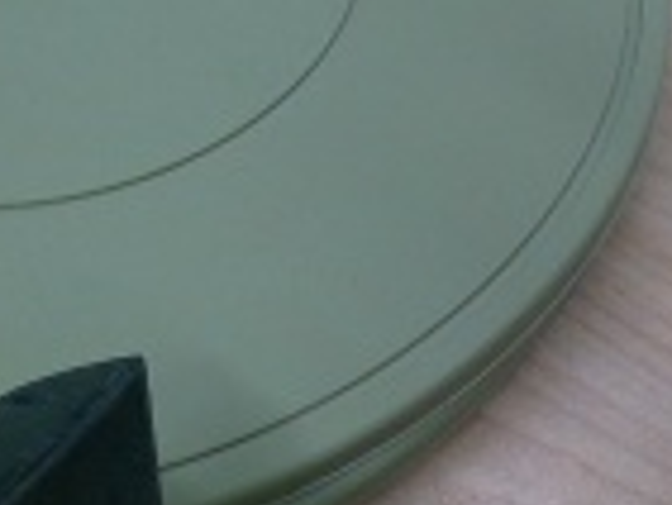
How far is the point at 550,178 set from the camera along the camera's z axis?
122 mm

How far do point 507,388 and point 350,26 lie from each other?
5.0cm

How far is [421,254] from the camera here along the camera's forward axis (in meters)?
0.119

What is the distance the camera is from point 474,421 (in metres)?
0.119

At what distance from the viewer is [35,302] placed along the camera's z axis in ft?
0.393

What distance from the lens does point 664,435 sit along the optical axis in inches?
4.54

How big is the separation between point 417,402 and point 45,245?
46 millimetres

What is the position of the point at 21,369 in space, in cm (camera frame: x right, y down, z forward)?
(-2.8, 1.1, 10.0)

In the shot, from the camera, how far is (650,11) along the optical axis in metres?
0.133

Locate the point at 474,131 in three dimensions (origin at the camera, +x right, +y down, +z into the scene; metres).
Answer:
(0.017, -0.015, 0.126)

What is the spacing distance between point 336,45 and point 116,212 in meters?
0.034

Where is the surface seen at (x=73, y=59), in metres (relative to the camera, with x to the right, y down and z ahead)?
(-0.028, -0.021, 0.123)

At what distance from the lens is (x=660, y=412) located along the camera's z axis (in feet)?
0.384

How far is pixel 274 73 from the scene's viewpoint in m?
0.133

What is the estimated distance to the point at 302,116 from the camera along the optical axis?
129 millimetres

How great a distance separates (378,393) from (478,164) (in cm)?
3.1
